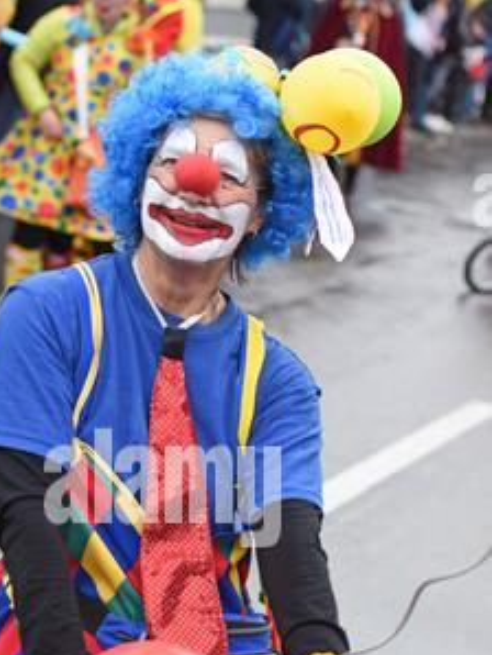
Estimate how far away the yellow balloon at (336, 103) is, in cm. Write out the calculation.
Edges: (330, 51), (329, 155)
Physical size ≈ 15.8 cm
Apparent size = √((330 - 329)² + (155 - 51)²) = 104 px
Focal length ≈ 1690 px
Distance from the camera = focal length × physical size / apparent size = 1690 × 15.8 / 104 = 256.8 cm
